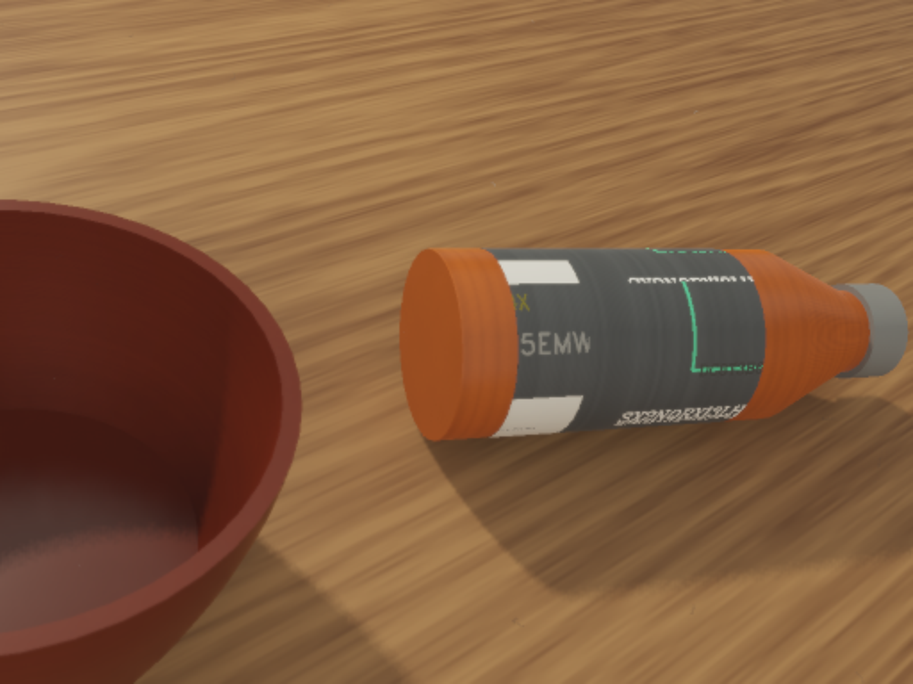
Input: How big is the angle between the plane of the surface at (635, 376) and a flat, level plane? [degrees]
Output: 69 deg
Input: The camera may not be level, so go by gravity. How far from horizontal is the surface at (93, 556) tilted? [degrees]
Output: 0 deg
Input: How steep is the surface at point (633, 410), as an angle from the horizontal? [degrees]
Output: 83 deg
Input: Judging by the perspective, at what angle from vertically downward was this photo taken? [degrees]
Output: 49 deg
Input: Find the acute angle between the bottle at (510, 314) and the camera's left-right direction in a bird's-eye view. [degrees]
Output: 16 deg
